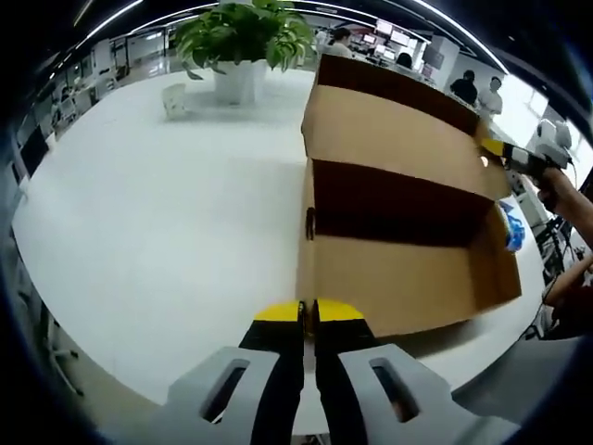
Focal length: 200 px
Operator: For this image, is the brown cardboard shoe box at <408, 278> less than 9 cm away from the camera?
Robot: No
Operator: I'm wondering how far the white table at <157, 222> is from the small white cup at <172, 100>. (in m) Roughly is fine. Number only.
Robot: 0.33
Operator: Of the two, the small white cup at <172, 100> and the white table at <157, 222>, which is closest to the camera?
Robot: white table
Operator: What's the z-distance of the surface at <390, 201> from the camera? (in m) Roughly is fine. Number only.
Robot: 0.23
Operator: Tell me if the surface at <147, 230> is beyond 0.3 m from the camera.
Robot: No
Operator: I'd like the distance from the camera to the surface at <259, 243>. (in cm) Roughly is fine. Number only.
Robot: 22
